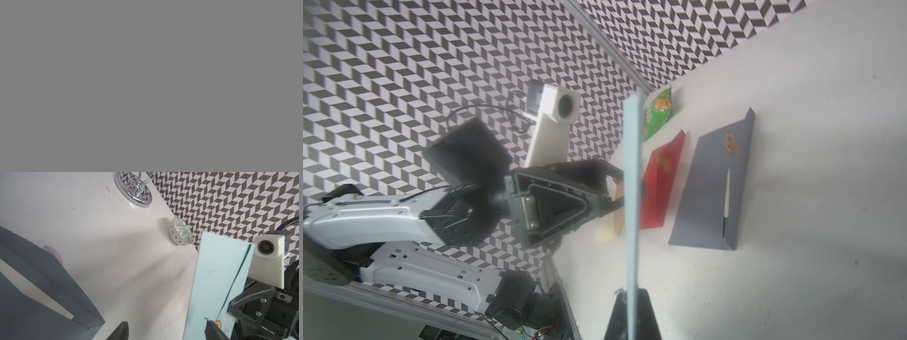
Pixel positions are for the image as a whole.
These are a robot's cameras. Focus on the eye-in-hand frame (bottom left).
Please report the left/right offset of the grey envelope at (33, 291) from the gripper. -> 18.7cm left
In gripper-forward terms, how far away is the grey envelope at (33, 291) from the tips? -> 6.5cm
